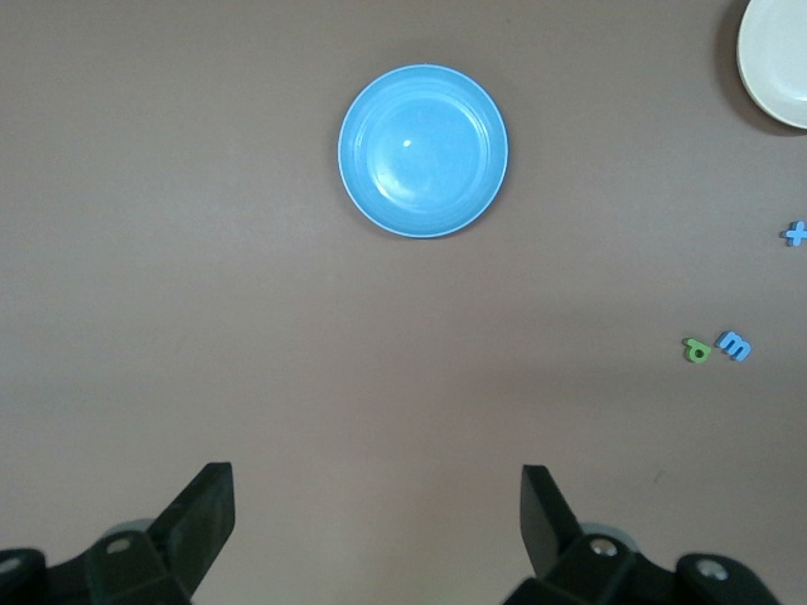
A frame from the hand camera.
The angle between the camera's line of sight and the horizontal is 84 deg.
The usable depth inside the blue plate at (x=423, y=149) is 1.7 centimeters.
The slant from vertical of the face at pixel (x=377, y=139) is 81 deg.
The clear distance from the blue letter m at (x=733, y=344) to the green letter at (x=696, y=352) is 1.2 centimeters.
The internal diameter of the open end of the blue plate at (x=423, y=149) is 18.5 centimeters.
